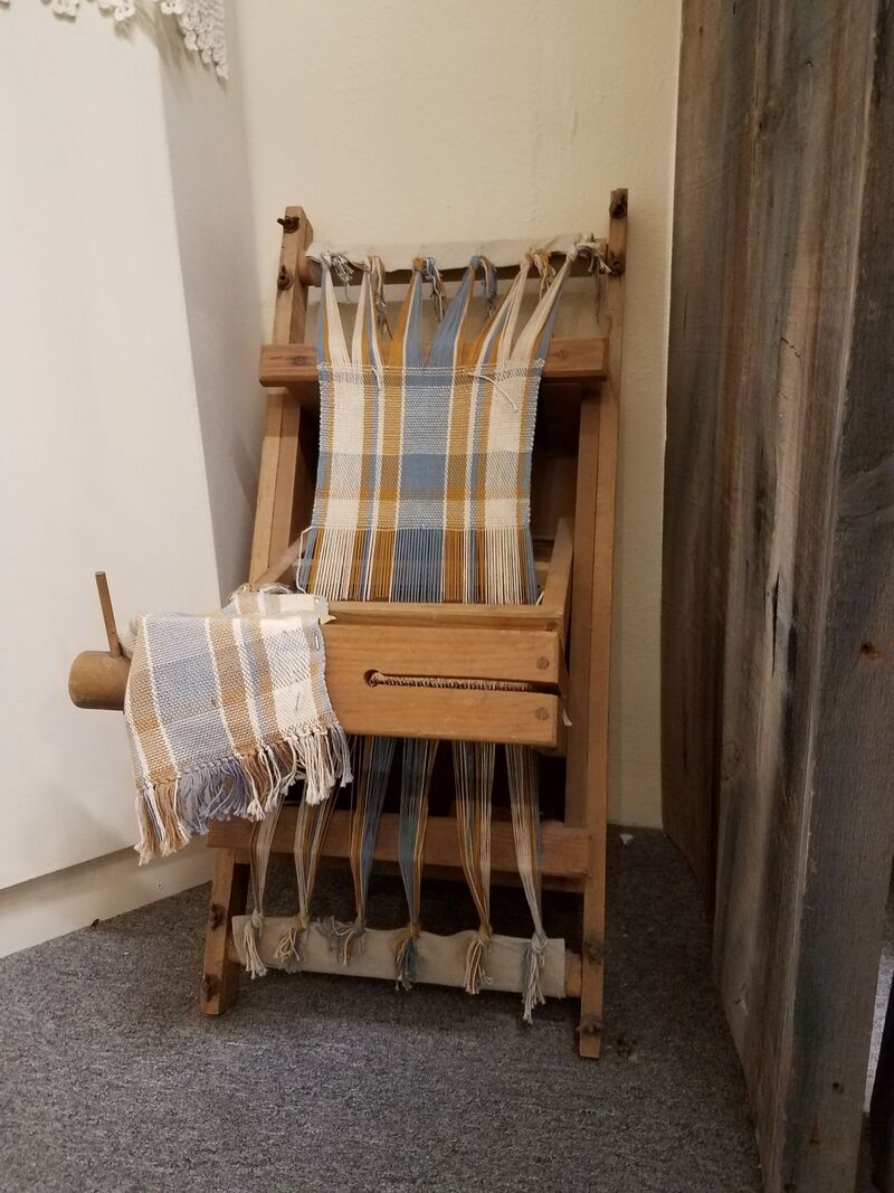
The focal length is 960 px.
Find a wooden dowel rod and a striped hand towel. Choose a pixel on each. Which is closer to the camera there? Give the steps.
Wooden dowel rod: pixel (446, 274), depth ≈ 110.2 cm
Striped hand towel: pixel (229, 716), depth ≈ 81.8 cm
Depths: 81.8 < 110.2
Answer: striped hand towel
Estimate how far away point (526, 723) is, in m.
0.78
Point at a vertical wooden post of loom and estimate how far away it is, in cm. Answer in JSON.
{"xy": [595, 631], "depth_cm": 99.4}
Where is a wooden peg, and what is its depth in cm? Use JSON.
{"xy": [107, 616], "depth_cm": 81.2}
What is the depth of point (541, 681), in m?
0.77
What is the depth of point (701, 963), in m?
1.05
